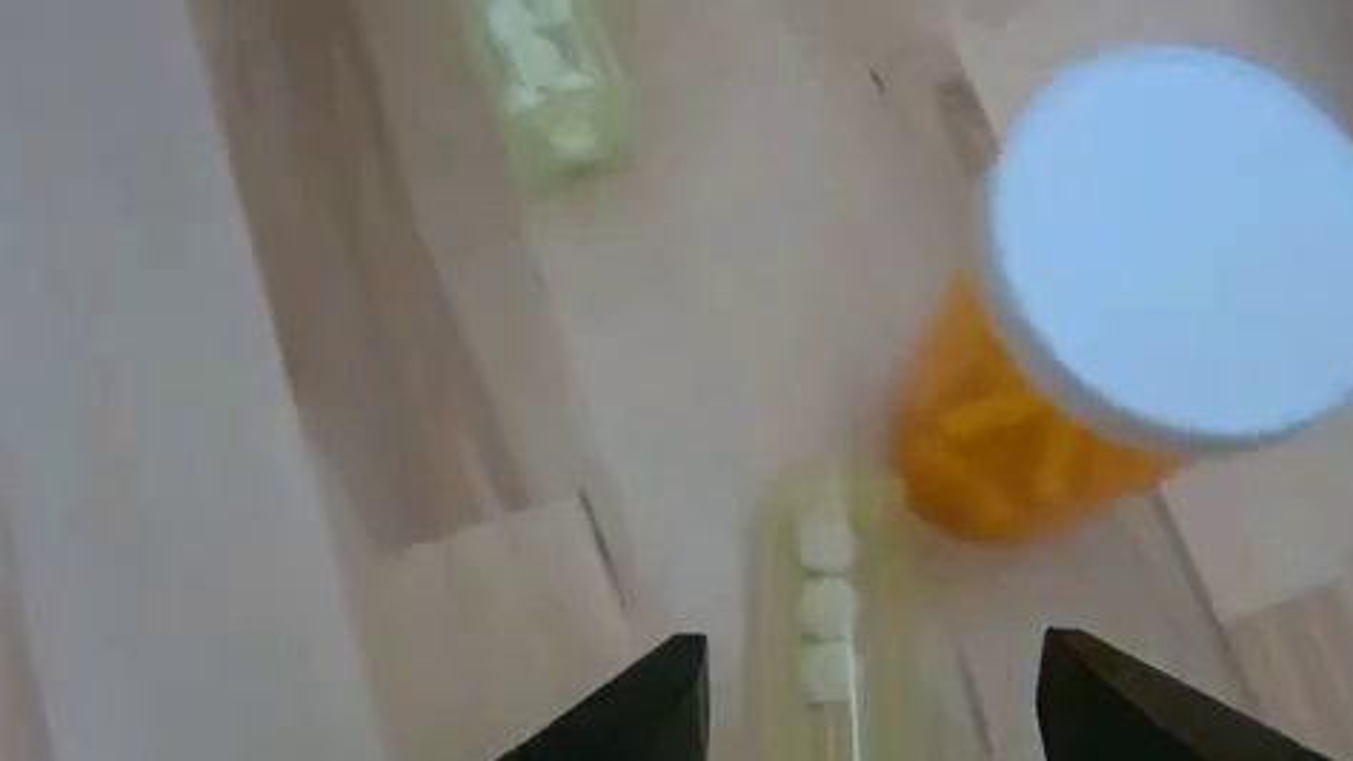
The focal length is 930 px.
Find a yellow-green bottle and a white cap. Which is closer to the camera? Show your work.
Yellow-green bottle: pixel (544, 61), depth ≈ 16.4 cm
White cap: pixel (1188, 233), depth ≈ 9.1 cm
Comparison: 9.1 < 16.4
Answer: white cap
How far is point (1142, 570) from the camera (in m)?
0.153
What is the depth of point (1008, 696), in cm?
14.6
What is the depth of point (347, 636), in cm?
13.9
